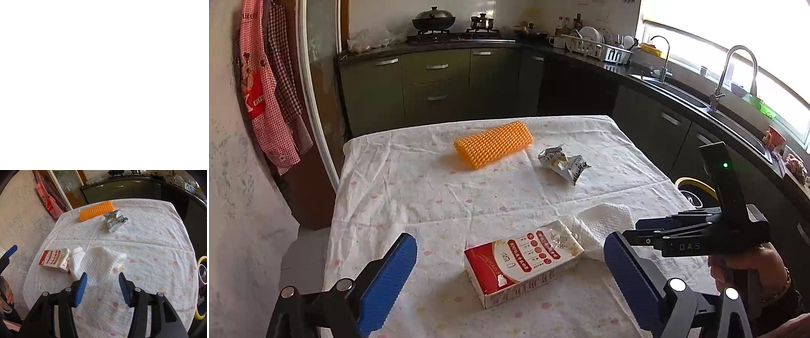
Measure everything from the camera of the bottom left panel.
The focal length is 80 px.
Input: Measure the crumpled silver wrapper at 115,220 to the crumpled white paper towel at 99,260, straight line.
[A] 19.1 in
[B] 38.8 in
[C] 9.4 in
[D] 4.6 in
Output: [D]
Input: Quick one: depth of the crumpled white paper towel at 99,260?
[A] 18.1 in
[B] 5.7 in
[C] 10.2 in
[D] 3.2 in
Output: [B]
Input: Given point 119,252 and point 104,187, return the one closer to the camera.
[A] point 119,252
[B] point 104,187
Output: [A]
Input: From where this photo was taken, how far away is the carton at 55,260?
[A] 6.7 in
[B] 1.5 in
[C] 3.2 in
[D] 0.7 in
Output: [A]
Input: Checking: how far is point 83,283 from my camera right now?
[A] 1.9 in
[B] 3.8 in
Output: [B]
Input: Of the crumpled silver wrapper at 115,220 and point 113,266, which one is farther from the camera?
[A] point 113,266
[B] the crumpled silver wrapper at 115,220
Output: [B]
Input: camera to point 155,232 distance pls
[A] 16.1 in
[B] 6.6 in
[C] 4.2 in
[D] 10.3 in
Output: [B]
